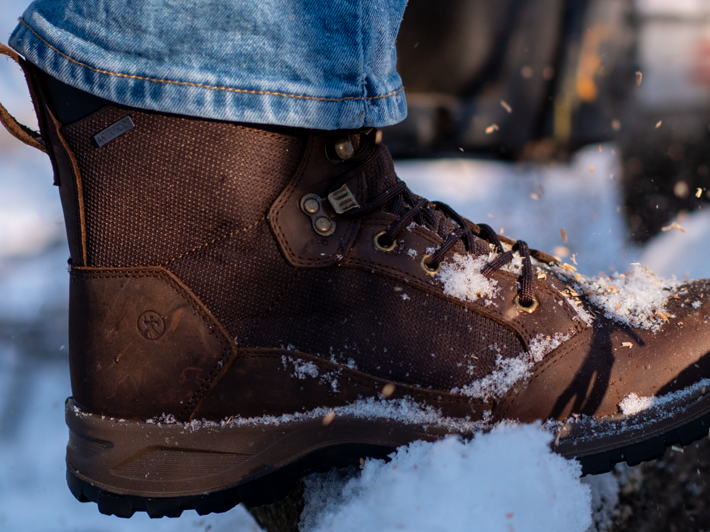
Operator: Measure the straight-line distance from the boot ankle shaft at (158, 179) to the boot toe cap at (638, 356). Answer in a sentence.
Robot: The distance is about 22.7 centimetres.
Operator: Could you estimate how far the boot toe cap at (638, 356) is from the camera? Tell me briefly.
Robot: 42.5 centimetres or so.
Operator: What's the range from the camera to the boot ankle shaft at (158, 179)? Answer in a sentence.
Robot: The depth is 38.6 centimetres.
